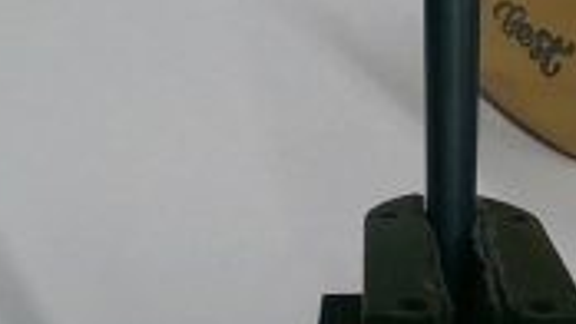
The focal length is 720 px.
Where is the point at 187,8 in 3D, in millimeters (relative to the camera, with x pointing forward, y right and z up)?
(264, -34, 53)

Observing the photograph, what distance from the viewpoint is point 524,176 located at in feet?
0.737

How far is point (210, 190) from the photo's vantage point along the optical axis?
19.7 centimetres

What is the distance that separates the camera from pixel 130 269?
172 millimetres

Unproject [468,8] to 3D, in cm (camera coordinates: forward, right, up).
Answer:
(8.1, 2.1, 1.7)

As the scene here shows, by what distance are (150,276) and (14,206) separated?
3.8 centimetres

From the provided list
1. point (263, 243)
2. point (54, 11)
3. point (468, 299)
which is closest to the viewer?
point (468, 299)

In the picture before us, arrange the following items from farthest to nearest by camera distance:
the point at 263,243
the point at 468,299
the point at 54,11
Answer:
the point at 54,11 > the point at 263,243 > the point at 468,299

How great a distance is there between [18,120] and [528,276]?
0.546 feet

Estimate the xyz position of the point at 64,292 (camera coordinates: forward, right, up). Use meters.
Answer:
(0.165, -0.049, -0.029)

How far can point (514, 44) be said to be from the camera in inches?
9.13

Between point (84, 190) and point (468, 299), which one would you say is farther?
point (84, 190)

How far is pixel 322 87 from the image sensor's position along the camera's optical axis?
24.2cm

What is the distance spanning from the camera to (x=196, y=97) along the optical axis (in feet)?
0.745

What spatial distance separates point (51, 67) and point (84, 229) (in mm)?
66

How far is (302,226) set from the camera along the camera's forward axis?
19.2 centimetres

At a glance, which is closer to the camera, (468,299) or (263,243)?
(468,299)

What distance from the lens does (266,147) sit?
0.703 ft

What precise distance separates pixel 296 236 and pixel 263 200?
15 mm

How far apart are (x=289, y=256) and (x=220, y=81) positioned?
0.075 m

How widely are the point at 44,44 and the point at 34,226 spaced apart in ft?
0.250

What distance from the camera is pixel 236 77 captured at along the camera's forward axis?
23.8 centimetres
